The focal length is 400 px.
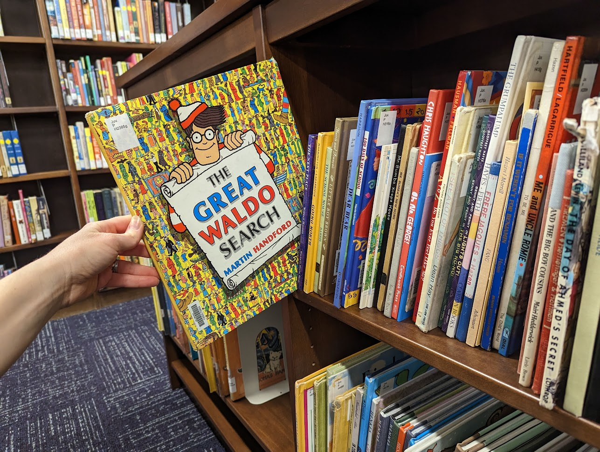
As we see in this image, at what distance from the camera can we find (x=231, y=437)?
4.18 ft

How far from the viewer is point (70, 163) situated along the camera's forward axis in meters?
2.61

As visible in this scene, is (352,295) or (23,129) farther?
(23,129)

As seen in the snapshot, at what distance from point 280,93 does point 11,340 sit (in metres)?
0.63

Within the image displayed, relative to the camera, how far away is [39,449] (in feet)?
4.74

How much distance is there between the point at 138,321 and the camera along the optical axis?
2404 millimetres

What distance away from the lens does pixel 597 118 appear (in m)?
0.34

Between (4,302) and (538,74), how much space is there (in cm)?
86

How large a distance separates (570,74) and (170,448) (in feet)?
5.10

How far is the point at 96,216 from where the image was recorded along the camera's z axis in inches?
108

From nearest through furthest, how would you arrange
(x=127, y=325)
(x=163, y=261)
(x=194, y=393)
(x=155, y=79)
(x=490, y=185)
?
(x=490, y=185), (x=163, y=261), (x=155, y=79), (x=194, y=393), (x=127, y=325)

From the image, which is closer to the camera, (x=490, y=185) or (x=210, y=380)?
(x=490, y=185)

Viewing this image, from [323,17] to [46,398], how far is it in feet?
6.31

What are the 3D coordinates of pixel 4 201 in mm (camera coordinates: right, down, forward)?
(-1811, -151, 2453)

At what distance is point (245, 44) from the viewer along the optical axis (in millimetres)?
742

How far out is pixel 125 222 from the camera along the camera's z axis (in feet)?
2.92

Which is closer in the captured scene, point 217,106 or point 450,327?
point 450,327

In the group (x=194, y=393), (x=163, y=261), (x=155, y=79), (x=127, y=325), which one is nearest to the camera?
(x=163, y=261)

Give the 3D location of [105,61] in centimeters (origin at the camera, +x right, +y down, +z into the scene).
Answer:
(-129, -109, 266)

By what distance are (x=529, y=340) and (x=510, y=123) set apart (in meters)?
0.25

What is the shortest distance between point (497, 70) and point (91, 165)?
2.62 metres

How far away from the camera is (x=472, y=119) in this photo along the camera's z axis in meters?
0.50

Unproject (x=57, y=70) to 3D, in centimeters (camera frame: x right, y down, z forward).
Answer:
(-151, -97, 250)
